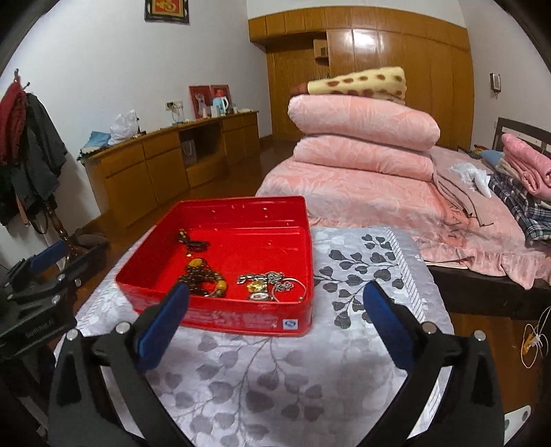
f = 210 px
- Is the silver leaf-pattern cloth near (276, 378) farther from the camera than the long wooden cabinet near (165, 165)? (yes/no)
= no
- How far is the yellow pendant near (203, 279) from where the picture was taken? Give it in inches. Number only.
= 11.2
- Tell me the distance between the camera and the surface at (373, 182). Give it in inches. Number only.
= 28.5
- Taking depth into account, what's the distance between the red tin box near (241, 320) and the long wooden cabinet near (165, 165)? Give it in inches. Number only.
= 66.9
